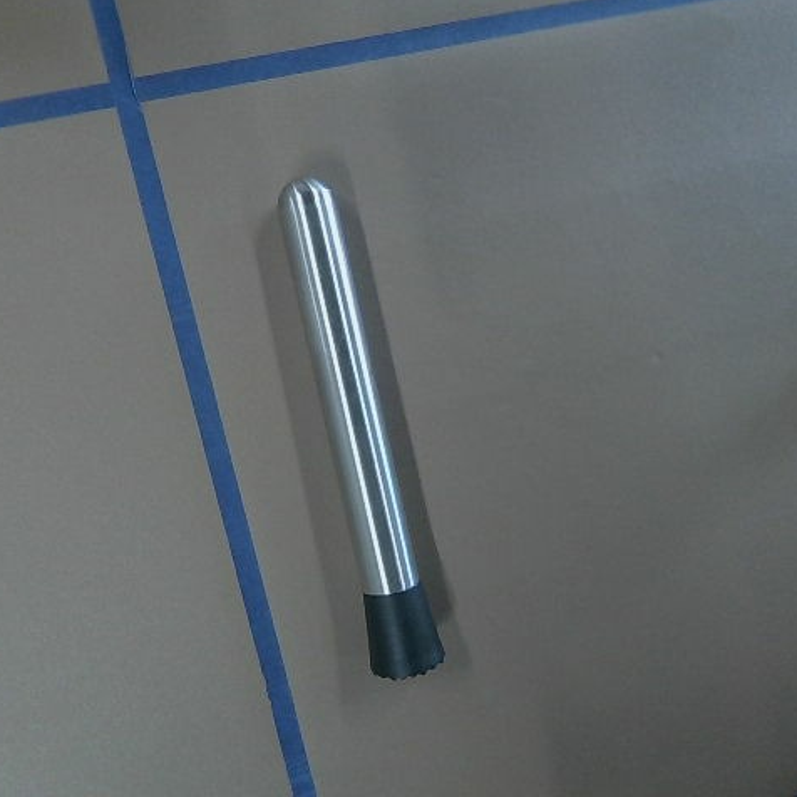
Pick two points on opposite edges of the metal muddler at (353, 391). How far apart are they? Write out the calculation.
Physical span ≈ 20.6 cm
Edge pixels: (311, 179), (410, 675)
Span in the image = √((410 - 311)² + (675 - 179)²) = 506 px
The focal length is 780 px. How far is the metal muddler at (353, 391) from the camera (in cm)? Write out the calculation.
Distance from the camera = focal length × physical span / span in the image = 780 × 20.6 / 506 = 31.8 cm
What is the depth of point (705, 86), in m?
0.359
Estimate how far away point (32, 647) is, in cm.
31.8
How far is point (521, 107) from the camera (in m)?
0.344
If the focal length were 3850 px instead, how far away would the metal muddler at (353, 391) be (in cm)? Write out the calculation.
Distance from the camera = focal length × physical span / span in the image = 3850 × 20.6 / 506 = 156.7 cm
